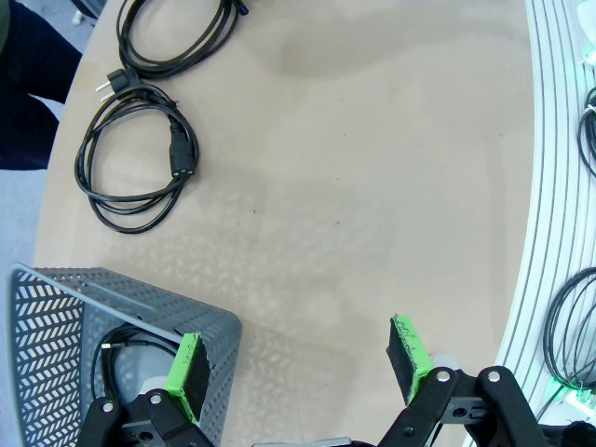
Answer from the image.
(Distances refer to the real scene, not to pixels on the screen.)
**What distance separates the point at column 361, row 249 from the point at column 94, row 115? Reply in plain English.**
The direct distance between the point at column 361, row 249 and the point at column 94, row 115 works out to 36.4 centimetres.

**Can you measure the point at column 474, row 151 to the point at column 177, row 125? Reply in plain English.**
The direct distance between the point at column 474, row 151 and the point at column 177, row 125 works out to 31.3 centimetres.

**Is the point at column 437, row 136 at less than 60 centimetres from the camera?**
Yes

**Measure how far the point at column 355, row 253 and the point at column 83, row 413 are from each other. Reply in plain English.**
The distance of the point at column 355, row 253 from the point at column 83, row 413 is about 42.7 centimetres.

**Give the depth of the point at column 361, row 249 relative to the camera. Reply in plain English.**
The point at column 361, row 249 lies at roughly 32.6 centimetres from the camera.

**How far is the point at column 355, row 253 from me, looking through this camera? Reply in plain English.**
The point at column 355, row 253 has a depth from the camera of 32.6 centimetres.

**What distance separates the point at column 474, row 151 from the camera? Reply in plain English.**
The camera is separated from the point at column 474, row 151 by 31.6 centimetres.

